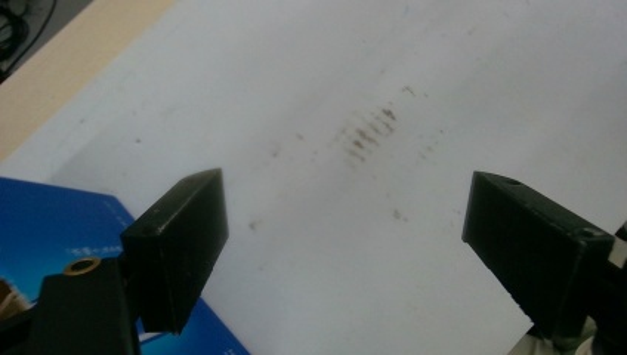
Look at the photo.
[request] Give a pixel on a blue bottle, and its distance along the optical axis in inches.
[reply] There isn't a blue bottle in this view.
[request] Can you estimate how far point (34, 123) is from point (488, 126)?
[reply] 19.2 inches.
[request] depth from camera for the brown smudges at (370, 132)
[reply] 13.1 inches.
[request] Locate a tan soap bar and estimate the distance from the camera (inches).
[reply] I can't tell, because I don't see any tan soap bar.
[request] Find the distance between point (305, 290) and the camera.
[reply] 12.3 inches.
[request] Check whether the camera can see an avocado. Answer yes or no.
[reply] No.
